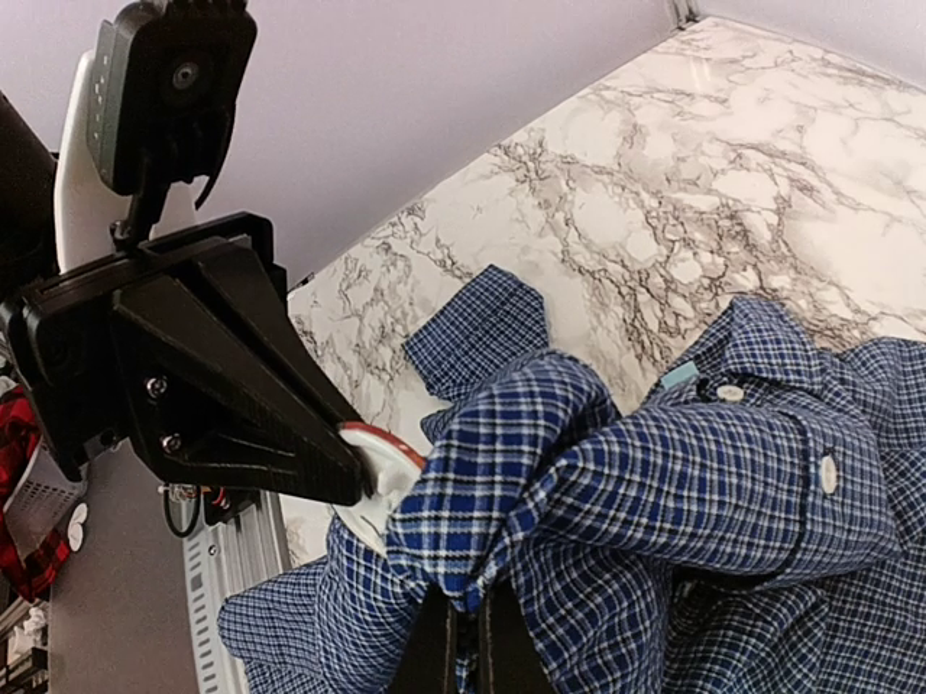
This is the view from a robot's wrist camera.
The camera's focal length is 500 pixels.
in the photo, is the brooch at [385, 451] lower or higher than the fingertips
higher
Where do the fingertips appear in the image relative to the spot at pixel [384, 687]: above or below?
above
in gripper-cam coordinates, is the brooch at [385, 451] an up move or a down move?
up
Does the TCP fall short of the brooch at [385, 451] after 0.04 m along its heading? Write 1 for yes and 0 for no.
0
